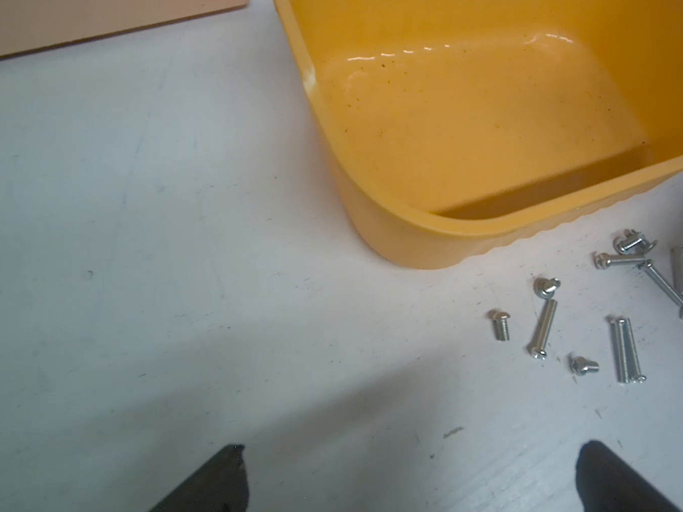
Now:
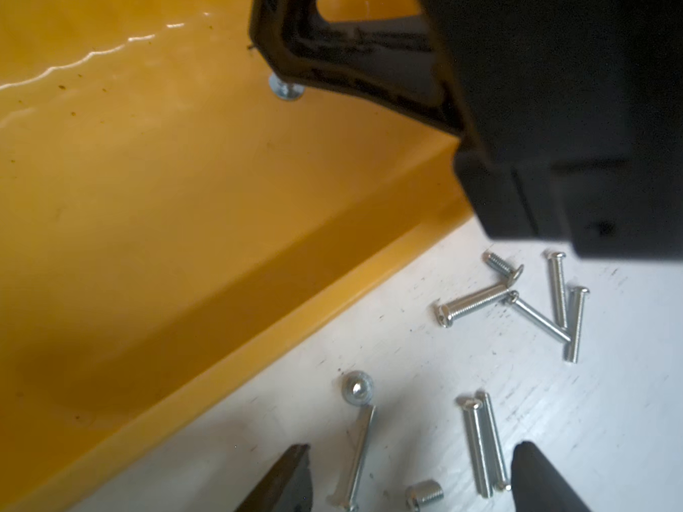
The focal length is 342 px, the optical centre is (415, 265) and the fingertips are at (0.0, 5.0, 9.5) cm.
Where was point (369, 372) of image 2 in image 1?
[550, 282]
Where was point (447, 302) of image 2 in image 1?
[604, 253]
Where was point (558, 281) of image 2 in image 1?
[679, 264]
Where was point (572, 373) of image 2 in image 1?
out of view
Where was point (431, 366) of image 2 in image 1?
[589, 291]
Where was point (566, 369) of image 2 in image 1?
[680, 324]
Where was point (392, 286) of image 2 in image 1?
[566, 234]
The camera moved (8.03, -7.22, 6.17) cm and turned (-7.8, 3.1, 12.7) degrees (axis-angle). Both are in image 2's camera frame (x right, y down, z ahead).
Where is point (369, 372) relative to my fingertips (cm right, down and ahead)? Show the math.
Same point in image 1: (550, 282)
Lens distortion: small
Corrected for the turn = (550, 282) rotated by (7.8, -3.1, -12.7) degrees = (525, 208)
Parallax in y = 208 - 372 = -164 px
Pixels from centre = 208 - 265 = -57 px
Depth = (focal length * move down - pixels from centre * move ahead) / parallax = (342 * (-7.22) - (-57) * 6.17) / (-164) = (-2469.24 - (-351.69)) / (-164) = -2117.55 / (-164) = 12.9 cm
Right of the camera: about -1.7 cm
Down from the camera: about 3.8 cm
Offset = (right, down, depth) - fingertips = (-1.7, 3.8, 12.9) - (0.0, 5.0, 9.5) = (-1.7, -1.2, 3.4) cm
Would the fingertips close on that exact spot? no
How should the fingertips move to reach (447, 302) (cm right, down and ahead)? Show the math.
Same point in image 1: (604, 253)
Lens distortion: small
Corrected for the turn = (604, 253) rotated by (7.8, -3.1, -12.7) degrees = (572, 168)
Parallax in y = 168 - 302 = -134 px
Pixels from centre = 168 - 265 = -97 px
Depth = (focal length * move down - pixels from centre * move ahead) / parallax = (342 * (-7.22) - (-97) * 6.17) / (-134) = (-2469.24 - (-598.49)) / (-134) = -1870.75 / (-134) = 14.0 cm
Right of the camera = (x - centre x) * depth / focal length = (447 - 415) * 14.0 / 342 = 1.3 cm
Down from the camera = (y - centre y) * depth / focal length = (302 - 265) * 14.0 / 342 = 1.5 cm
Offset = (right, down, depth) - fingertips = (1.3, 1.5, 14.0) - (0.0, 5.0, 9.5) = (1.3, -3.5, 4.5) cm
Would the fingertips close on that exact spot? no
